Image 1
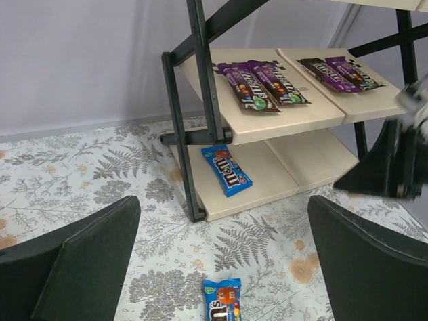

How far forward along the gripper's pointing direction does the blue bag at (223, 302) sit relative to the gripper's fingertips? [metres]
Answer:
0.040 m
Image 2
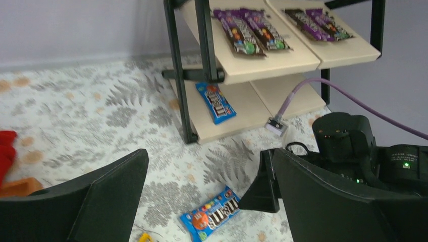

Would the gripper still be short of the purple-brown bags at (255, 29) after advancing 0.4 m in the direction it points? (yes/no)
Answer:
no
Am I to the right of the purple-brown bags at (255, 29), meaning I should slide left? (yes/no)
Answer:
no
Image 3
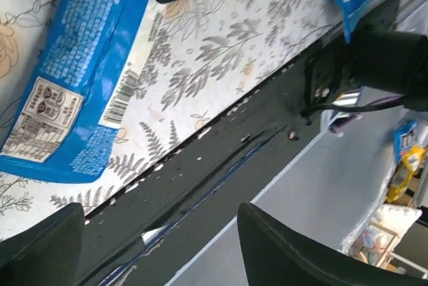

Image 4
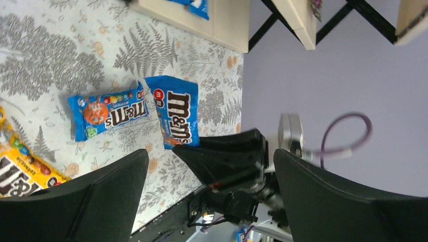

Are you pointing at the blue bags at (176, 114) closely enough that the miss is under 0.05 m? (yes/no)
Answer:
no
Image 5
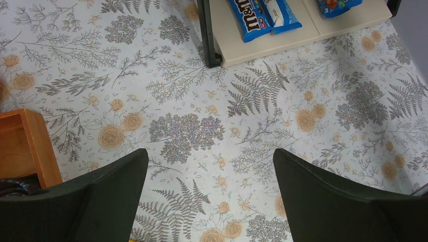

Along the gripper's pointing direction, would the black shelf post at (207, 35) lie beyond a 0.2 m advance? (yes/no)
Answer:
yes
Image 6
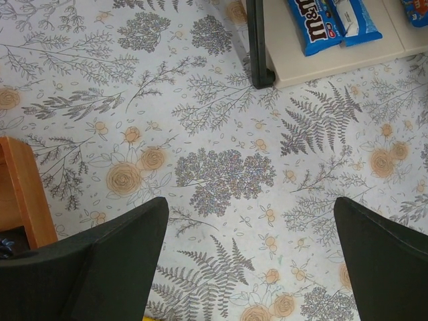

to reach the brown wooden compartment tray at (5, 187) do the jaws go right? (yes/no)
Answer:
no
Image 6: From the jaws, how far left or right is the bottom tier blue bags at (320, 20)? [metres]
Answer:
right 0.090 m
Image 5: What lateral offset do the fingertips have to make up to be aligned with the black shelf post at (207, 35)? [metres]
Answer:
left 0.012 m
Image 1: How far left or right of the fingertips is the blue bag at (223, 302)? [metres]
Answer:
left 0.008 m
